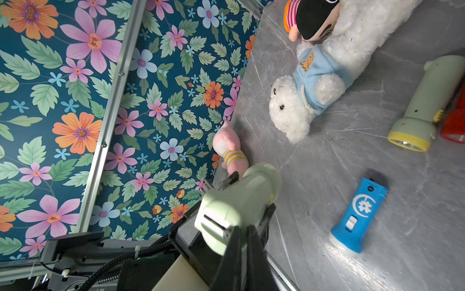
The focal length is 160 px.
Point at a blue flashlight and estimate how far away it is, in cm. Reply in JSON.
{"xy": [352, 234], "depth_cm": 25.4}
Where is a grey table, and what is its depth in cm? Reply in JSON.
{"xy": [364, 272], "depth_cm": 26.4}
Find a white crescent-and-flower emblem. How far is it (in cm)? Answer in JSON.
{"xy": [364, 204], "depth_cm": 25.5}
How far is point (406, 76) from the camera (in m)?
0.269
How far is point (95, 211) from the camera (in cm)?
53.3
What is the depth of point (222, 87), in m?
0.683
